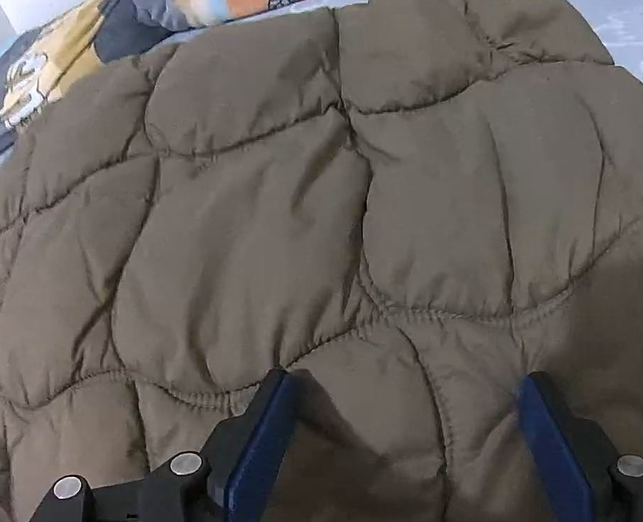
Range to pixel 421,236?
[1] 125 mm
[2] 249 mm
1
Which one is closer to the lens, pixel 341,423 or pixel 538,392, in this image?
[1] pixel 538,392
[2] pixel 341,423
1
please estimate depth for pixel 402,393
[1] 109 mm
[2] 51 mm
1
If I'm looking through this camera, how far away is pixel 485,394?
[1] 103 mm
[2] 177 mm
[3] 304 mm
1
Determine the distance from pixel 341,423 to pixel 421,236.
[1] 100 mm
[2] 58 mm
2
